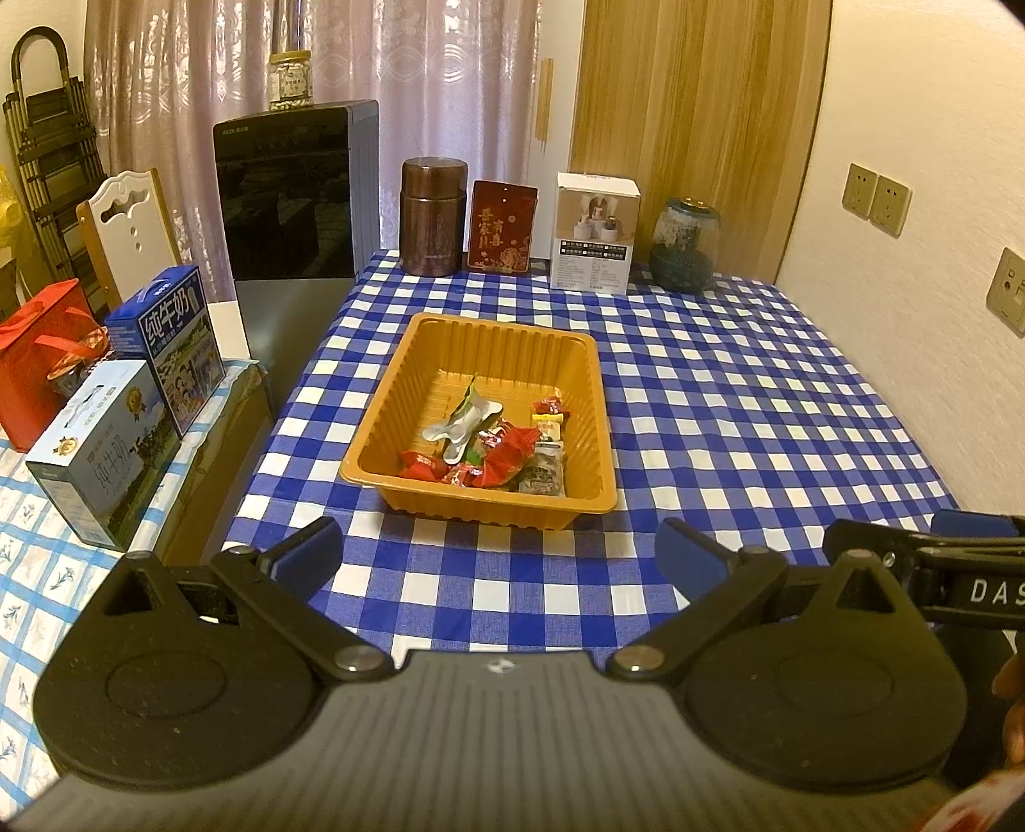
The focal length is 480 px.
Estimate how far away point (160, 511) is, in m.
0.677
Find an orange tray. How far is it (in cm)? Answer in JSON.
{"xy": [580, 359], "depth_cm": 54.3}
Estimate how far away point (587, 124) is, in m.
0.744
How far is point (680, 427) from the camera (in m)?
0.530
